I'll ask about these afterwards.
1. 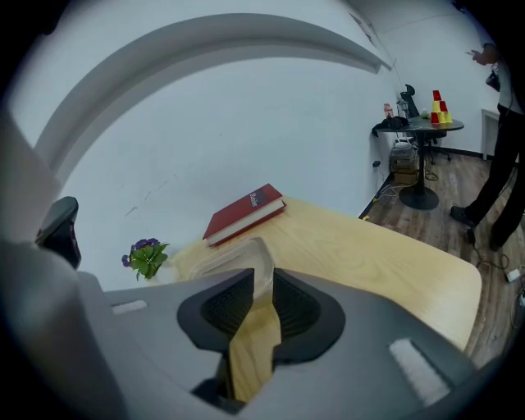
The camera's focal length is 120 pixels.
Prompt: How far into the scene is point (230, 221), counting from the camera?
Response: 32.7 centimeters

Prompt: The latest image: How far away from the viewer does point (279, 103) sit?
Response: 44.7 centimeters

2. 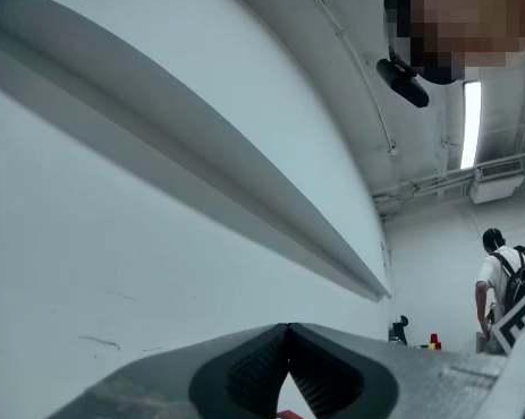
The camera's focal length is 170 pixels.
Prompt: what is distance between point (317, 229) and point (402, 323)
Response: 246.3 centimeters

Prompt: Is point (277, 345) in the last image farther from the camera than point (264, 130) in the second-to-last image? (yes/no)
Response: no

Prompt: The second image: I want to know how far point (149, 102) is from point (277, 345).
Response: 50.5 centimeters

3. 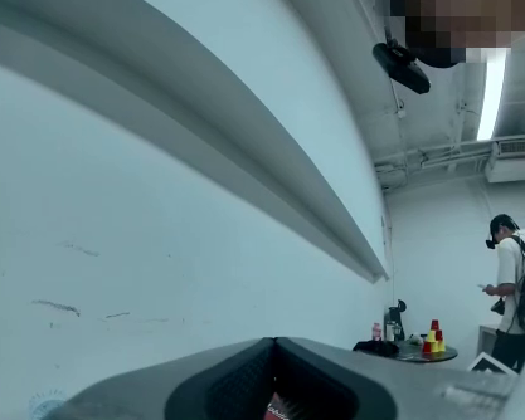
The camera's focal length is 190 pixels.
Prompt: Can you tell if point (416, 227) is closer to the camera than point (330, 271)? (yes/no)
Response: no

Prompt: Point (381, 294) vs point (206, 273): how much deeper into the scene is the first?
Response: 173.1 centimeters

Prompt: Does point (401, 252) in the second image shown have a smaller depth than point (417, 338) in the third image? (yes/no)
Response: no

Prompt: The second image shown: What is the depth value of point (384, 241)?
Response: 238.7 centimeters

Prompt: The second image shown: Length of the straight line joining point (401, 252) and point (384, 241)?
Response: 43.5 centimeters

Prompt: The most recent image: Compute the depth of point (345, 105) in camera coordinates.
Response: 151.7 centimeters

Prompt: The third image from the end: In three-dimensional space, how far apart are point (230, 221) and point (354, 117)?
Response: 105.3 centimeters

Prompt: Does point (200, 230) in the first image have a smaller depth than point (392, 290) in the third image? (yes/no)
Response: yes

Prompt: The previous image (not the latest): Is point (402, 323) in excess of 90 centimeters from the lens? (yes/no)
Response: yes

